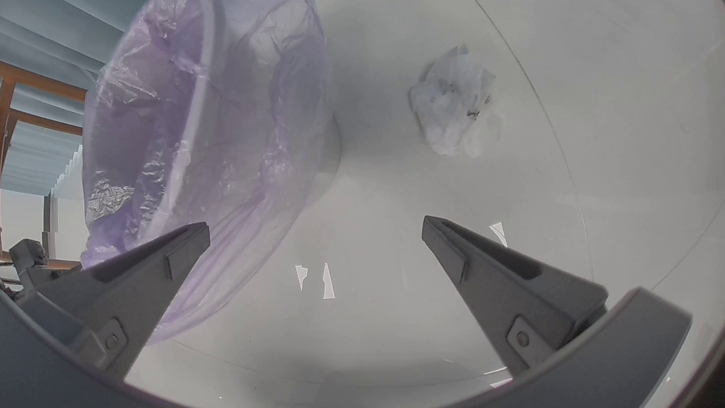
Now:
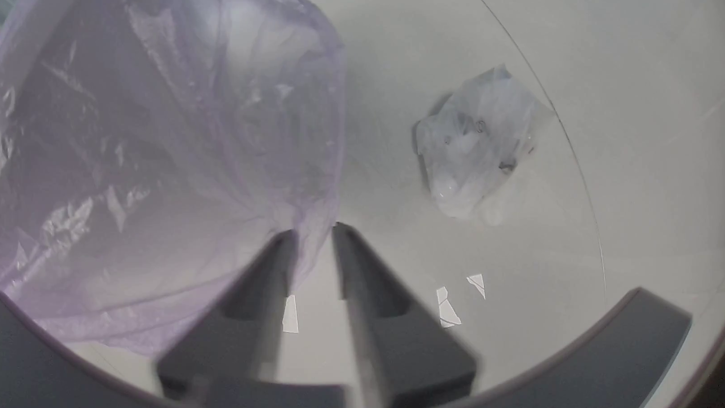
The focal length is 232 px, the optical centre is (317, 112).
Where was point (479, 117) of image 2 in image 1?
[451, 82]
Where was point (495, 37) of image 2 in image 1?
[469, 9]
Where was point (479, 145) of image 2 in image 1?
[453, 101]
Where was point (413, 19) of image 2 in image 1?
[399, 1]
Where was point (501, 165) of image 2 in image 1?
[468, 113]
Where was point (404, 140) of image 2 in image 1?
[402, 103]
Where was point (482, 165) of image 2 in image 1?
[456, 114]
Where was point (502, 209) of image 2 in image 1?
[478, 145]
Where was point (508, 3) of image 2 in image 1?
out of view
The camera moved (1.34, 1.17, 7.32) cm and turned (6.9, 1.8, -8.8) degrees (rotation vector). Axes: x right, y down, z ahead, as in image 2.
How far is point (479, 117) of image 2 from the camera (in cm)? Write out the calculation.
Match in image 1: (451, 82)
Lens distortion: too large to triangulate
Estimated depth: about 14.3 cm
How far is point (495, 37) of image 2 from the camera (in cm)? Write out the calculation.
Match in image 1: (469, 9)
Lens distortion: too large to triangulate
Estimated depth: about 22.7 cm
